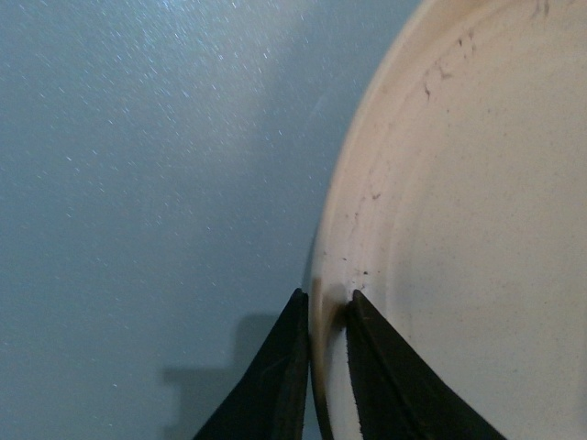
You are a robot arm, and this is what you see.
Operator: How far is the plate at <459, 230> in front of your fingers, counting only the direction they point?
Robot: 17 mm
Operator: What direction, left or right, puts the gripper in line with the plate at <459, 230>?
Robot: Right
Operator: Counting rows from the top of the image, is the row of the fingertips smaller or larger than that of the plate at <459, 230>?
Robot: Larger
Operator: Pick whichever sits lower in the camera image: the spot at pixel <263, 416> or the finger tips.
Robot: The spot at pixel <263, 416>
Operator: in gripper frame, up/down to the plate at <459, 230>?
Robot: Up 13 mm
